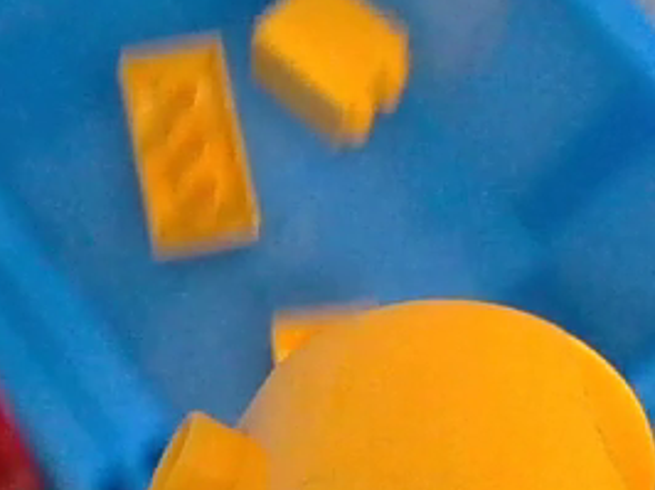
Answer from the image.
Ignore everything else; how wide is the yellow brick at pixel x=190, y=156 in mm?
33
So how far away from us is the yellow brick at pixel x=190, y=156 in this picture in mm?
300
What size is the yellow brick at pixel x=190, y=156 along its longest edge in mm?
67
